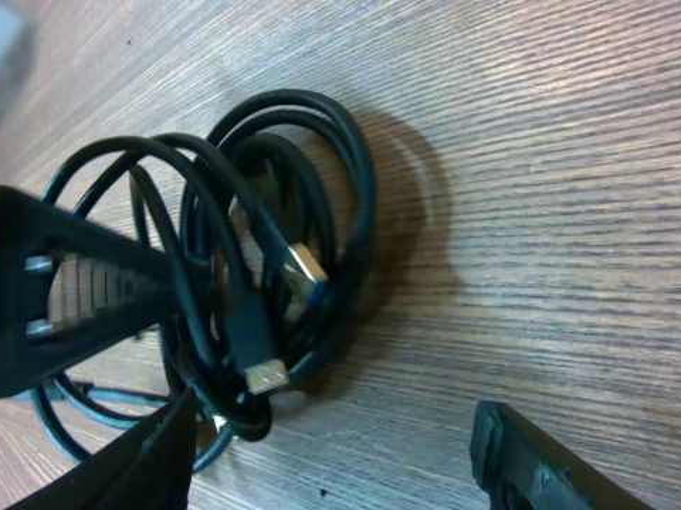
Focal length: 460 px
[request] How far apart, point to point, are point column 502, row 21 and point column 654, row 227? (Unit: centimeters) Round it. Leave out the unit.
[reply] 7
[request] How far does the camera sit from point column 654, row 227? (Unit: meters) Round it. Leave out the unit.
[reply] 0.11
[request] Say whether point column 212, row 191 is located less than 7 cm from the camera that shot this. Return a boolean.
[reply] false
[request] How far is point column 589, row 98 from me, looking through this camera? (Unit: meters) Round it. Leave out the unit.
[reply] 0.12
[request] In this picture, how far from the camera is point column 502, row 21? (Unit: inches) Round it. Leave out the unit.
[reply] 5
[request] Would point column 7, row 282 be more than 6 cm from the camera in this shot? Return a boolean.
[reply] true
